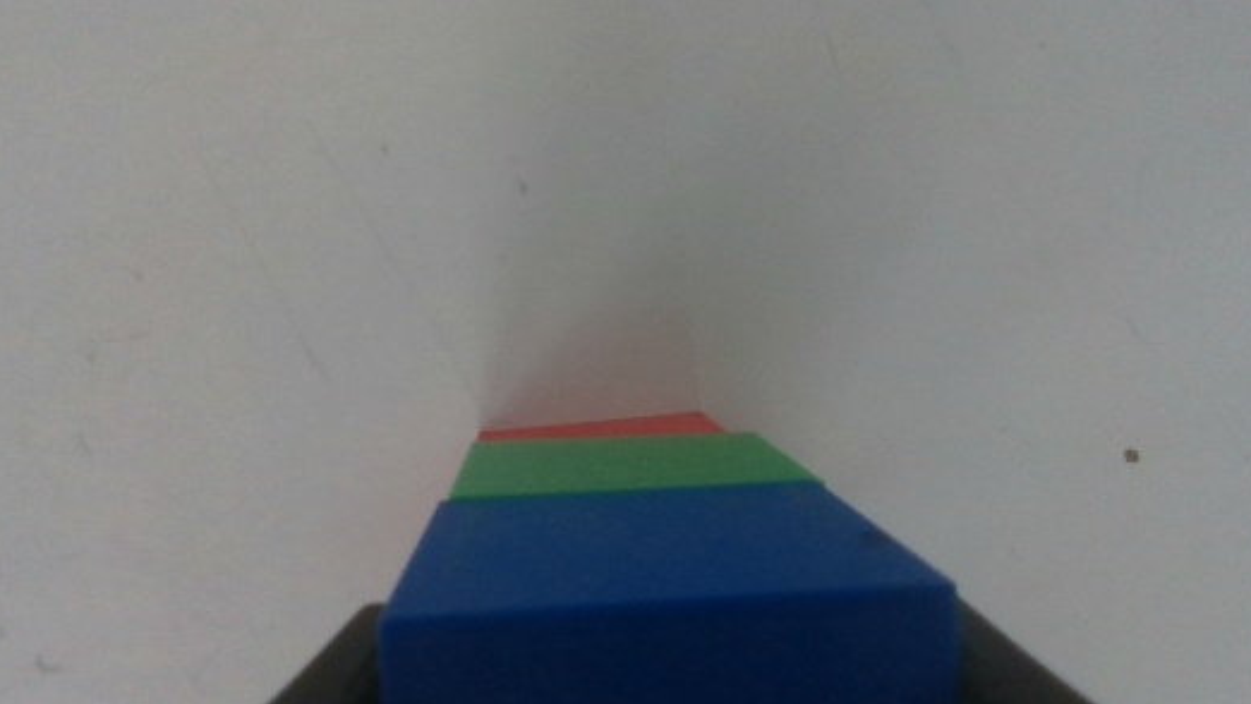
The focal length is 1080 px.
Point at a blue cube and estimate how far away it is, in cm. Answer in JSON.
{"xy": [672, 650], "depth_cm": 10.7}
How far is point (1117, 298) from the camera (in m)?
0.242
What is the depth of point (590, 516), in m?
0.154
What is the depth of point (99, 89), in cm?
21.9
